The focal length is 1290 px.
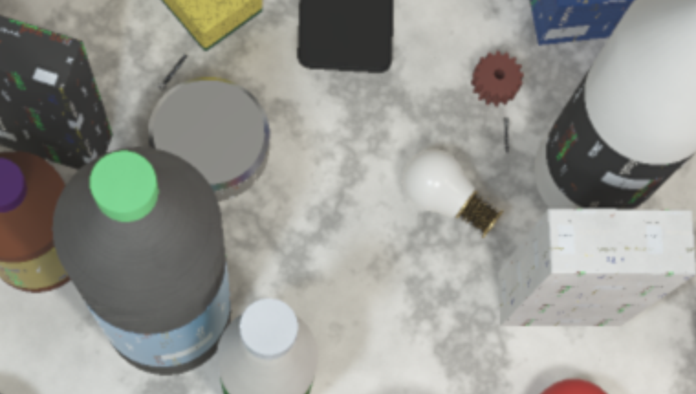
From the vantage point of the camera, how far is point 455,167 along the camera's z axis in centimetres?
91.5

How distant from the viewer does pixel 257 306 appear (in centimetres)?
68.2

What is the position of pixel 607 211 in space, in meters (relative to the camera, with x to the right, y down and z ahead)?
(0.157, 0.009, 0.775)

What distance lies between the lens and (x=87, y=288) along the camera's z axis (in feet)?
2.214

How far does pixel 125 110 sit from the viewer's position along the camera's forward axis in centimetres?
95.2

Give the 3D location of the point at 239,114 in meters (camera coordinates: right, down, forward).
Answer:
(-0.076, -0.058, 0.920)

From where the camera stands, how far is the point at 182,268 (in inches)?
26.31

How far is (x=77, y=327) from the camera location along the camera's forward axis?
2.966ft

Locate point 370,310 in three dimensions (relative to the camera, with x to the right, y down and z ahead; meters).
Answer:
(0.016, 0.081, 0.921)

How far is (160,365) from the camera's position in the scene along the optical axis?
857 mm

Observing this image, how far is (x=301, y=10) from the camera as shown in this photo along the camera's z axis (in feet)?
3.200

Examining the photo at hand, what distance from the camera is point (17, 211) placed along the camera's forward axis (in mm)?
793
